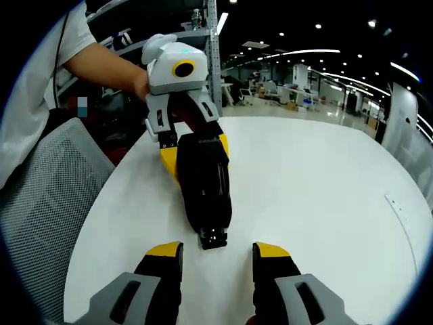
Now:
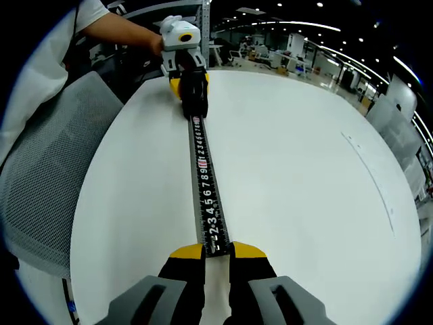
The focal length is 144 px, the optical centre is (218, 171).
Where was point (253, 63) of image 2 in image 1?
[263, 100]
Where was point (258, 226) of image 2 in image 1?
out of view
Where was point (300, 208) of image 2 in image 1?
out of view
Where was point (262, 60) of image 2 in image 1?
[271, 97]
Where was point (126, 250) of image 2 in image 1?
out of view
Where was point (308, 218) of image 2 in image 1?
out of view
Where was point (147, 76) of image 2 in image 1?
hidden
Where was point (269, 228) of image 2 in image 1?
out of view
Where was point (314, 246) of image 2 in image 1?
out of view
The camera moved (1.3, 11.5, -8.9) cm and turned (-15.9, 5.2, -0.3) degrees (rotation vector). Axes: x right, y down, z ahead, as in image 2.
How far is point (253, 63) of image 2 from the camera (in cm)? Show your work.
Match in image 1: (263, 100)
Lens distortion: too large to triangulate
Estimated depth: about 336.2 cm
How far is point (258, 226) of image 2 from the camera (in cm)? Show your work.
Match in image 1: out of view, so can't triangulate
Estimated depth: about 14.0 cm
